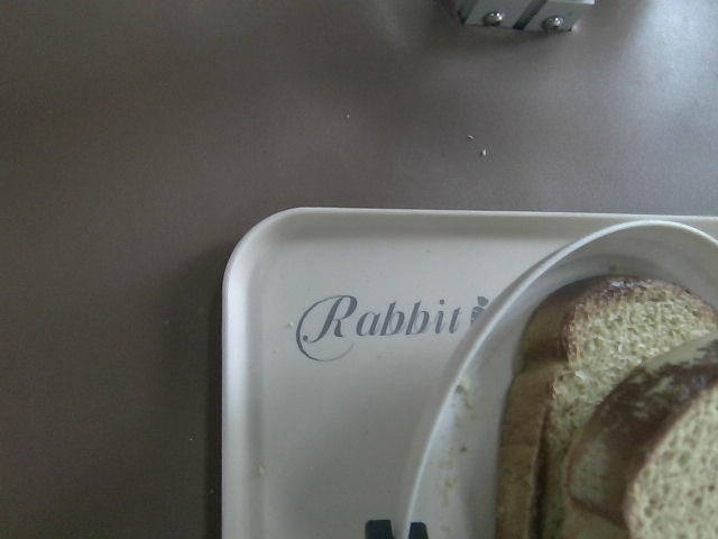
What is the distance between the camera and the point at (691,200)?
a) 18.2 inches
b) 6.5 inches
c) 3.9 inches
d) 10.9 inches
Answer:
d
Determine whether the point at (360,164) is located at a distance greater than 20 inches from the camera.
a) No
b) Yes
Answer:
a
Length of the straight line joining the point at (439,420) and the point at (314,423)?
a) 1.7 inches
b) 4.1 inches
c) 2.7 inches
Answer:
c
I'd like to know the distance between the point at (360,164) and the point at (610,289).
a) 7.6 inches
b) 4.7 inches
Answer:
b
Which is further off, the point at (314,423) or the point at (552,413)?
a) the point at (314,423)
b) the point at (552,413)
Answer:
a
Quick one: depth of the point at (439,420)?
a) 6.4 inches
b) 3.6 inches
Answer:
a
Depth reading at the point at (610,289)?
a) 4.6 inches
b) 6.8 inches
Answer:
b
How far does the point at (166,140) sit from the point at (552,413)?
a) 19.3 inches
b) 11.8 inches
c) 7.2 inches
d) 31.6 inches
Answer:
c
